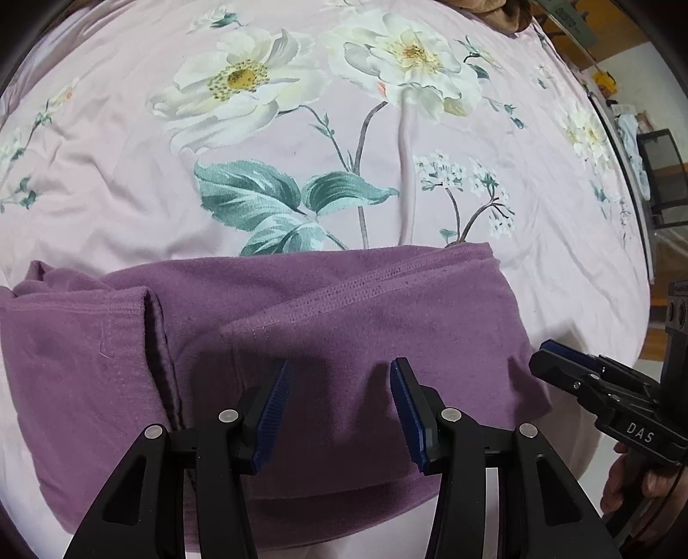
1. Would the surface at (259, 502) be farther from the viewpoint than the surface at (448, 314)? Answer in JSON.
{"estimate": false}
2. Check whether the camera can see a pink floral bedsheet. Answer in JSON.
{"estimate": true}
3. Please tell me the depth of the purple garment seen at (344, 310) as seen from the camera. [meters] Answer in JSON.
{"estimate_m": 0.132}
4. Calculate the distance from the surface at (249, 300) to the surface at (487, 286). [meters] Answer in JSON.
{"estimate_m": 0.154}
